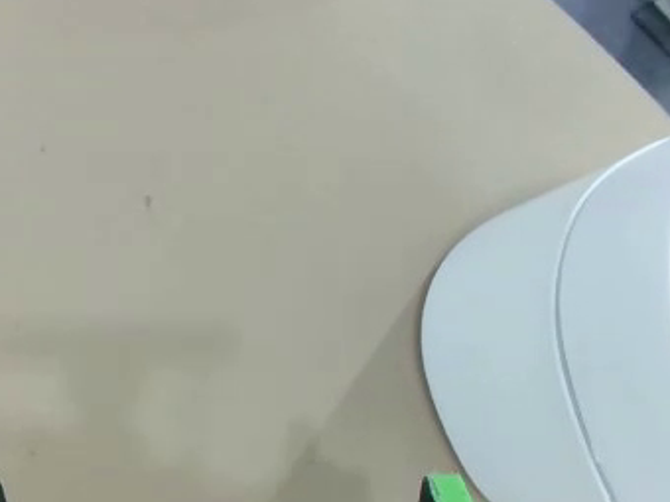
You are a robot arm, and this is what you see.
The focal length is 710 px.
**What's the depth of point x=540, y=319 in this frame?
[A] 116 mm
[B] 343 mm
[C] 589 mm
[D] 199 mm**
D

**what's the real distance point x=586, y=16 to point x=540, y=319
[A] 1559 mm
[B] 2666 mm
[C] 912 mm**
A

**Give the 3D distance separating point x=623, y=418 and point x=627, y=365.**
16 mm.

